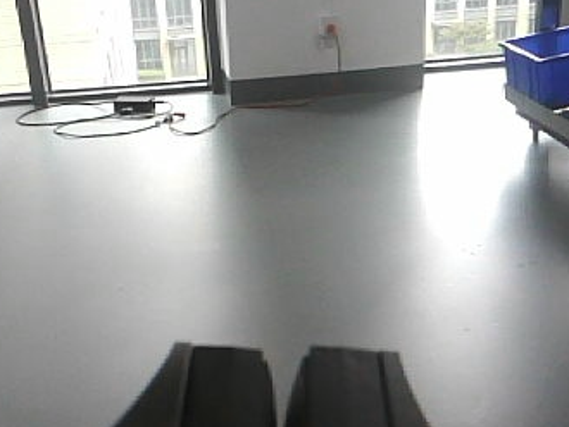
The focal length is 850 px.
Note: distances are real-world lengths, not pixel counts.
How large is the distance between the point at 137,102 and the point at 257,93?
0.52 metres

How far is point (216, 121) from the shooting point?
3447 millimetres

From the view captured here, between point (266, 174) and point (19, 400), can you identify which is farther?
point (266, 174)

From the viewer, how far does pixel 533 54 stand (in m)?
2.98

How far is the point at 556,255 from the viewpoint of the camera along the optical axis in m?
2.22

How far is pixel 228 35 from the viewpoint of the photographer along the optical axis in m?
3.59

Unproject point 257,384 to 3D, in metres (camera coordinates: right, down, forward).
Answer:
(-0.003, 0.022, 0.111)

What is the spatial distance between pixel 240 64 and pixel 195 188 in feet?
3.41

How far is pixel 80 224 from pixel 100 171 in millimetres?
477

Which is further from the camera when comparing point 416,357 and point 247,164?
point 247,164

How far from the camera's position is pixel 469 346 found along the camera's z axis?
6.015 ft

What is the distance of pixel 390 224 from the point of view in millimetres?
2436

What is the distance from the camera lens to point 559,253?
2.23 m

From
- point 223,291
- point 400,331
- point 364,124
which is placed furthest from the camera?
point 364,124

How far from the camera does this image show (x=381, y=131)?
3.24 m

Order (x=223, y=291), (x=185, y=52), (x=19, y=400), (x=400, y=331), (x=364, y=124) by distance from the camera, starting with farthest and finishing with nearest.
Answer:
1. (x=185, y=52)
2. (x=364, y=124)
3. (x=223, y=291)
4. (x=400, y=331)
5. (x=19, y=400)

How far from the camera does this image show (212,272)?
219.3 cm

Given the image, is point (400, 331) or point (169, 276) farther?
point (169, 276)

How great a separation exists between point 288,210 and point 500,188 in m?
0.67

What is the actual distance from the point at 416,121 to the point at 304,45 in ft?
2.13

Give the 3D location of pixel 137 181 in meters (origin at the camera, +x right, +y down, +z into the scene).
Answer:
(-0.495, -0.107, 2.853)

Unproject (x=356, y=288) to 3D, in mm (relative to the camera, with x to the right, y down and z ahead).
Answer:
(175, 184, 2094)

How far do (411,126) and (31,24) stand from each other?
5.570 feet
